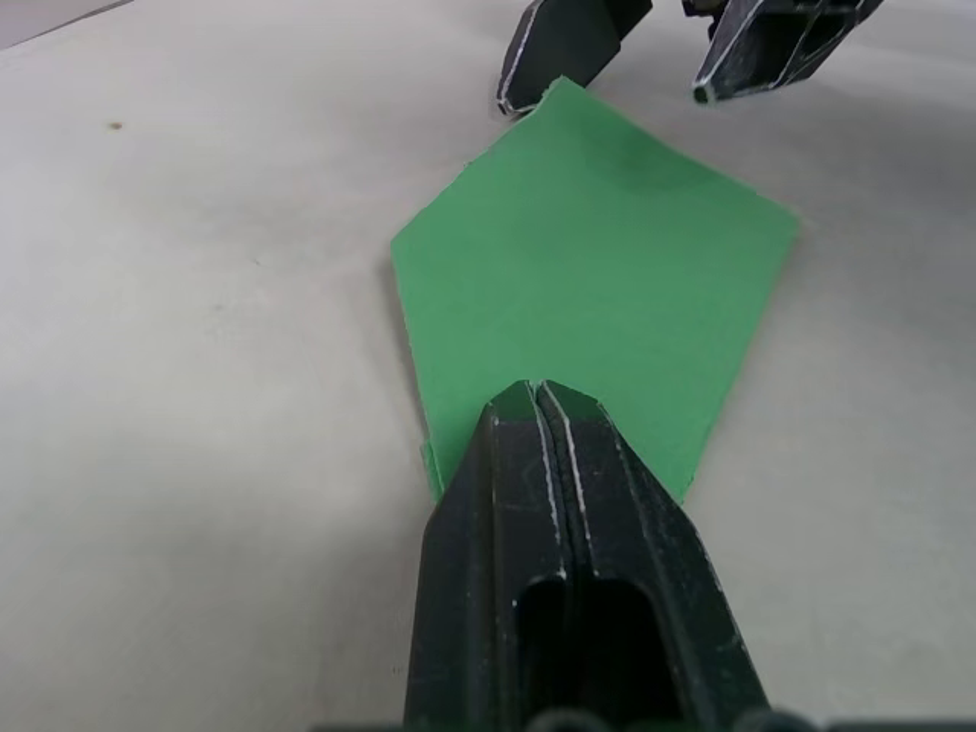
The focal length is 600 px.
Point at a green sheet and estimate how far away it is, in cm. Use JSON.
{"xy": [587, 260], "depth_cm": 12.5}
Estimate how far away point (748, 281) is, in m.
0.125
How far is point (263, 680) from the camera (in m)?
0.076
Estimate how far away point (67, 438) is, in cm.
9.7
